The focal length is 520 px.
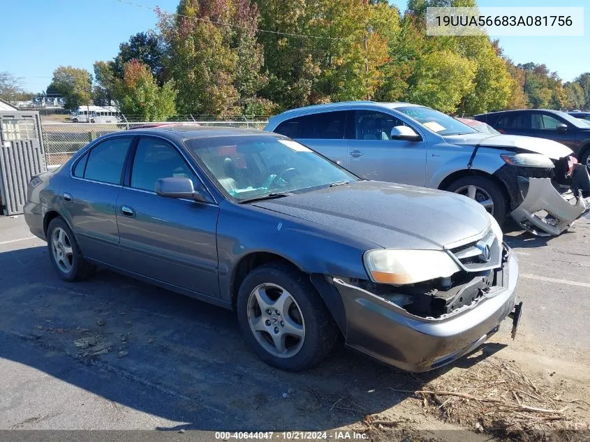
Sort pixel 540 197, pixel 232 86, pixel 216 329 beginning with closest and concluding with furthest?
pixel 216 329
pixel 540 197
pixel 232 86

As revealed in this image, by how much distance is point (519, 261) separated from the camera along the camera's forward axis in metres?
5.88

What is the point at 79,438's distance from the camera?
282 centimetres

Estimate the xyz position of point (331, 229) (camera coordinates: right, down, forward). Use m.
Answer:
(0.23, 0.05, 3.21)

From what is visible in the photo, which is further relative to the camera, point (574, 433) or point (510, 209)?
point (510, 209)

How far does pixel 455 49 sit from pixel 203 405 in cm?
4994

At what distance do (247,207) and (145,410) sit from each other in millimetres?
1474

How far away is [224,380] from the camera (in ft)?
11.1

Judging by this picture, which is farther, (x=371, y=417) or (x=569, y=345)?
(x=569, y=345)

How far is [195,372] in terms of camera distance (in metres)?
3.50

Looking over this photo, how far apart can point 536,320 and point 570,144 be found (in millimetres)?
9526

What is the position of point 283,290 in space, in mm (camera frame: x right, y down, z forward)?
(-72, 444, 3314)

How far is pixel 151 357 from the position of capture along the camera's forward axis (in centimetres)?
374

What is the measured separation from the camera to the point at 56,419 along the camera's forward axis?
3.01 meters

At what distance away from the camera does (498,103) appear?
5272 centimetres

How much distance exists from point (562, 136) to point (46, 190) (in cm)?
1129

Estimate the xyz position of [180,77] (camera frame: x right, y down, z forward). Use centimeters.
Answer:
(-698, -873, 3144)

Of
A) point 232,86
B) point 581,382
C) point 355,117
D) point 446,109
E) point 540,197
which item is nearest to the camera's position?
point 581,382

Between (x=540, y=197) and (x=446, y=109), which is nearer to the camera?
(x=540, y=197)

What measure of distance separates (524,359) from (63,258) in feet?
14.8

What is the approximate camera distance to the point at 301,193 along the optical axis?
404cm

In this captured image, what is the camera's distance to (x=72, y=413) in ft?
10.1

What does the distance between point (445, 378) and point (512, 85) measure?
6290 cm
